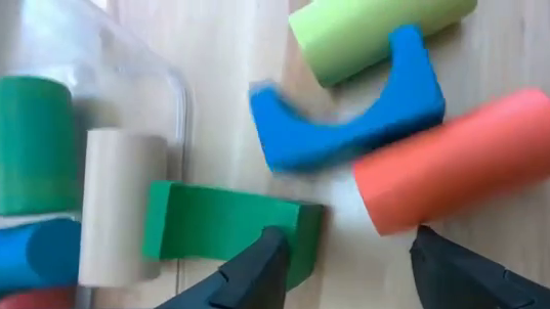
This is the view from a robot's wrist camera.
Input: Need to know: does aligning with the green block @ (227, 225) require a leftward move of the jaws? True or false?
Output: True
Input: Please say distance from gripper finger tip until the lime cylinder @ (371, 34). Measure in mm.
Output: 64
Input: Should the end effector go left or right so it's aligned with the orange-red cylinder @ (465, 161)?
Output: right
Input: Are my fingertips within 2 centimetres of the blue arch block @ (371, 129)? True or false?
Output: False
